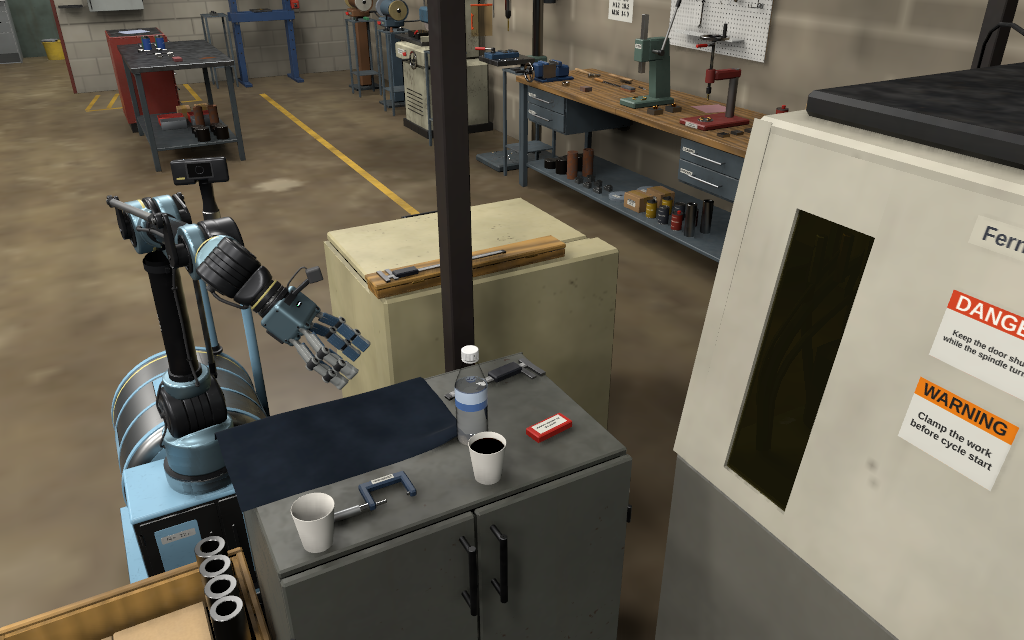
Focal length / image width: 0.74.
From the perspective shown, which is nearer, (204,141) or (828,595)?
(828,595)

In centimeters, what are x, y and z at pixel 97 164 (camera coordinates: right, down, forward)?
(-366.4, -137.4, 678.1)

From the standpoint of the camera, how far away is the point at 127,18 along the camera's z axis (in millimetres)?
9521

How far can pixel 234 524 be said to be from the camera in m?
2.01

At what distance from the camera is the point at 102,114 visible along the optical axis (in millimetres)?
8542

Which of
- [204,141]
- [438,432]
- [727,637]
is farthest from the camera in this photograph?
[204,141]

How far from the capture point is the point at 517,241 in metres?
2.74

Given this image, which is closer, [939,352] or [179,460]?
[939,352]

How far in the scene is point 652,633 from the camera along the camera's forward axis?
230.7 centimetres

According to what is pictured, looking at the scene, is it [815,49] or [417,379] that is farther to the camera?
[815,49]

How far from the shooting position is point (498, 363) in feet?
5.78

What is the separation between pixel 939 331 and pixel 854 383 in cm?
17.3

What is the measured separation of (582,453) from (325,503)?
489 millimetres

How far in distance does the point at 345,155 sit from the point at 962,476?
257.22 inches

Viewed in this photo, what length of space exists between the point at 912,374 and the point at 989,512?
0.22 metres

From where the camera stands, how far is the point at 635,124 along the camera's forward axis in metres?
5.82

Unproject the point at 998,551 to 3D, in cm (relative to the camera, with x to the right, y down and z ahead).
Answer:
(68.4, 32.5, 107.9)

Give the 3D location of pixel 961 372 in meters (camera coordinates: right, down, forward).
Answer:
(0.646, 0.075, 1.102)

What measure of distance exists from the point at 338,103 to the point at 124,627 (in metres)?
8.09

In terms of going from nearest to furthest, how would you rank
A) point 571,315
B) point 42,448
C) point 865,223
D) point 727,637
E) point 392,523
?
point 865,223 → point 392,523 → point 727,637 → point 571,315 → point 42,448

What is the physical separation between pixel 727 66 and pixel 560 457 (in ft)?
13.42

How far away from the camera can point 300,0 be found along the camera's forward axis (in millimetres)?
10387

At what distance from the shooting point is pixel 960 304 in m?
1.09
